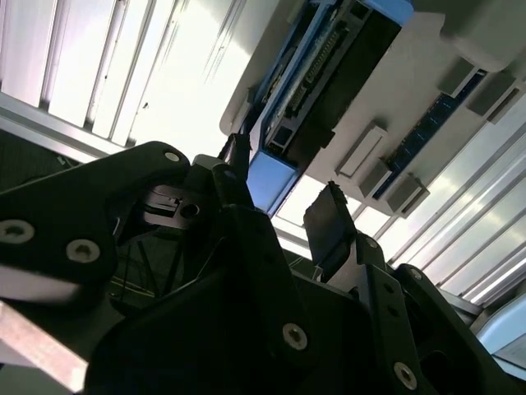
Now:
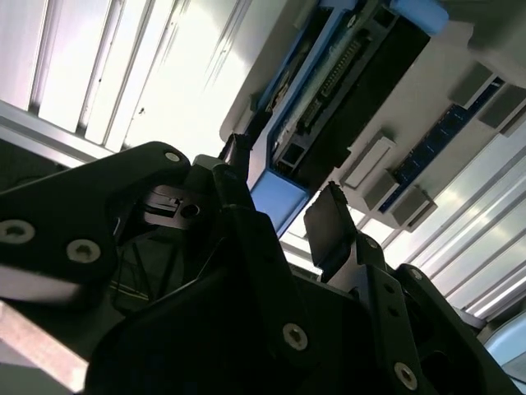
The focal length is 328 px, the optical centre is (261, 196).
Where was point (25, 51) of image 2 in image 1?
[36, 50]
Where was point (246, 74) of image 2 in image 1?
[245, 67]
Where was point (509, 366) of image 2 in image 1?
[504, 351]
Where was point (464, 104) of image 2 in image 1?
[452, 93]
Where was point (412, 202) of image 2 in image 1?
[405, 189]
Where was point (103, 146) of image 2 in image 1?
[109, 139]
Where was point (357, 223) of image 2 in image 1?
[354, 213]
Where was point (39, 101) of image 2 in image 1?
[48, 98]
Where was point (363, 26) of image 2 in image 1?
[341, 19]
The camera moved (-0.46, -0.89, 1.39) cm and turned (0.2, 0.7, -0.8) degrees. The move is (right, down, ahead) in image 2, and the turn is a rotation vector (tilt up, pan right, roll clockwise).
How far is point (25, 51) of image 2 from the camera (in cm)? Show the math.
Same point in image 1: (36, 50)
Lens distortion: small
Without the rotation = (36, 50) rotated by (-0.2, -0.7, 0.8) degrees = (32, 47)
Shift in x = 32 − 25 = 7 px, too small to triangulate
Depth by eye ≈ 24.9 cm
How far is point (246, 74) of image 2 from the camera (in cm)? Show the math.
Same point in image 1: (245, 67)
Lens distortion: small
Without the rotation = (245, 67) rotated by (-0.2, -0.7, 0.8) degrees = (243, 68)
Shift in y = 68 − 74 = -6 px, too small to triangulate
Depth by eye ≈ 26.0 cm
